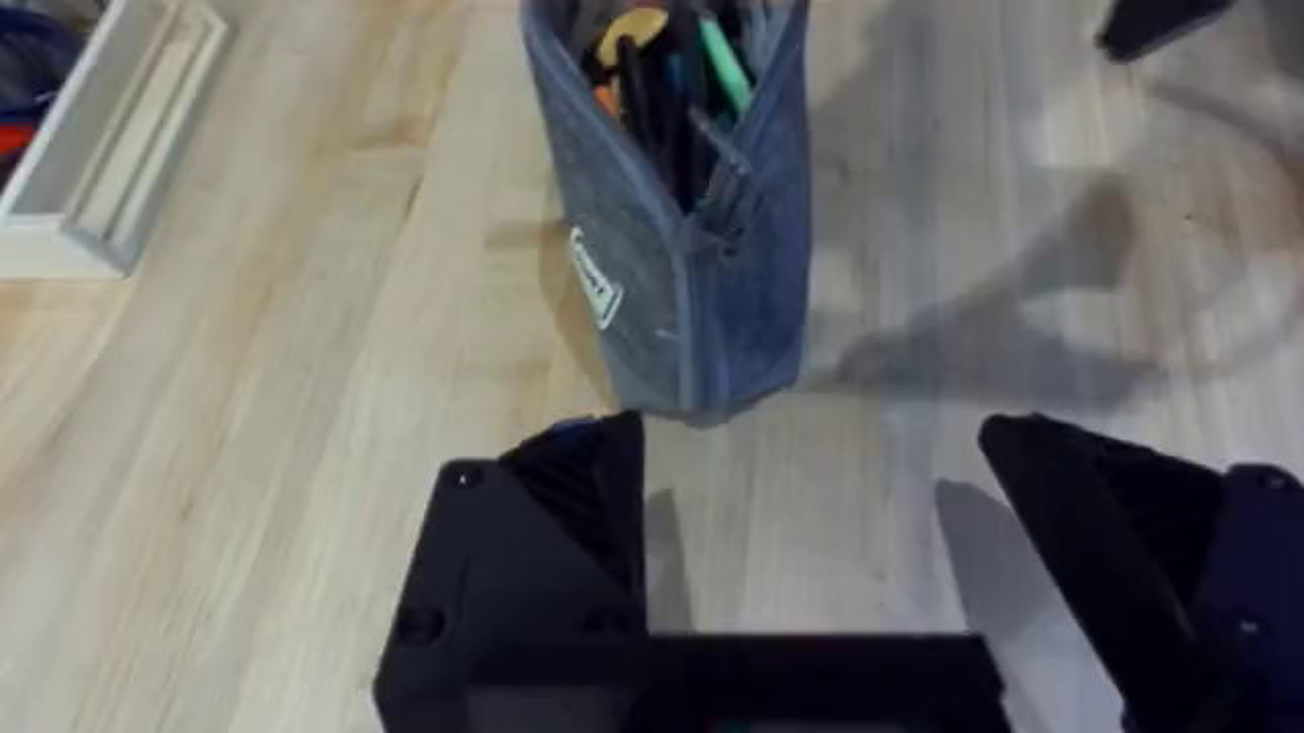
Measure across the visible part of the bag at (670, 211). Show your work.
Actual size ≈ 9.0 cm
Edge pixels: (565, 213), (810, 210)
Size in pixels = √((810 - 565)² + (213 - 210)²) = 245 px
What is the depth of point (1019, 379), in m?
0.283
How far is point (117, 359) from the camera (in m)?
0.358
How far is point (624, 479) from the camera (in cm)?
16.4
